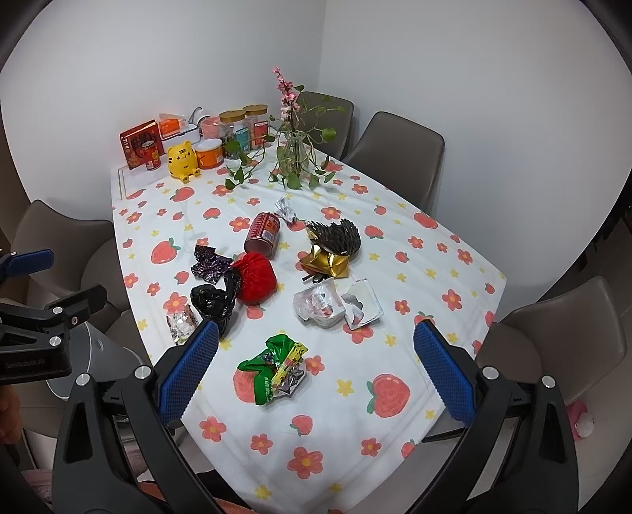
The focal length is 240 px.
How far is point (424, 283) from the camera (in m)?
0.514
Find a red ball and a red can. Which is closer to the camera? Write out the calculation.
Red ball: pixel (257, 275), depth ≈ 42.3 cm
Red can: pixel (262, 236), depth ≈ 48.5 cm
Compare the depths: 42.3 < 48.5
Closer: red ball
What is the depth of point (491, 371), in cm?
6.5
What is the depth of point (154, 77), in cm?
66.3
